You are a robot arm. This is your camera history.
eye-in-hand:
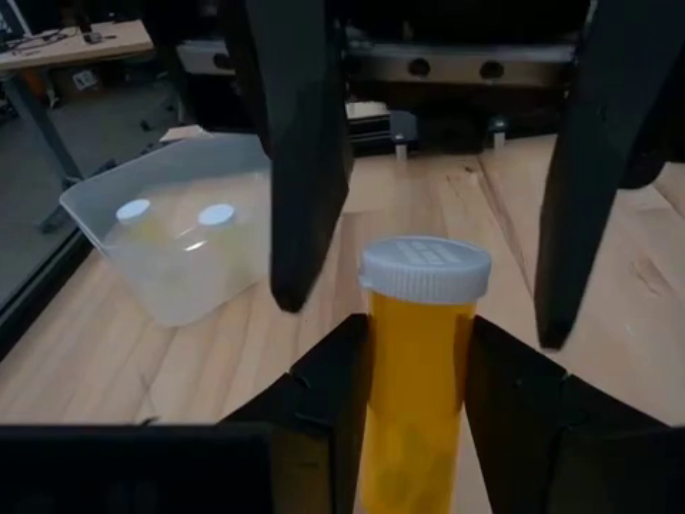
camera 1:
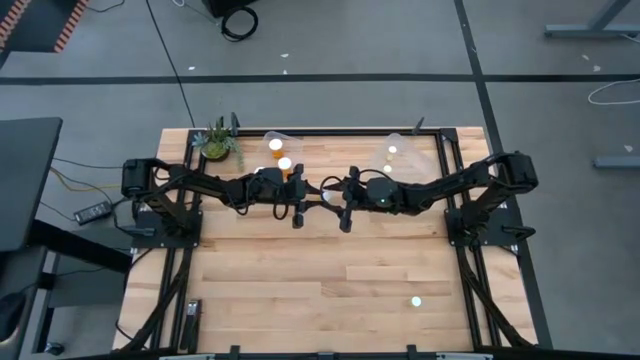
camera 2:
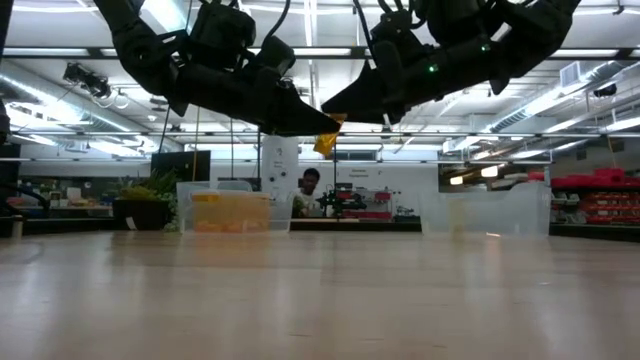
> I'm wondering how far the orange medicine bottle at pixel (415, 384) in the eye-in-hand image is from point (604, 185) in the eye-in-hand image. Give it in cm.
5.3 cm
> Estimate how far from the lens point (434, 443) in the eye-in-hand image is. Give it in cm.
9.8 cm
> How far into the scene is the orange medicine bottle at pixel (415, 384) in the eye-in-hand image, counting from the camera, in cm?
9.4 cm
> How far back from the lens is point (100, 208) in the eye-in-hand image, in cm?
38.6 cm
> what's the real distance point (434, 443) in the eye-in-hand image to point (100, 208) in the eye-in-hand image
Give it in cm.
36.7 cm
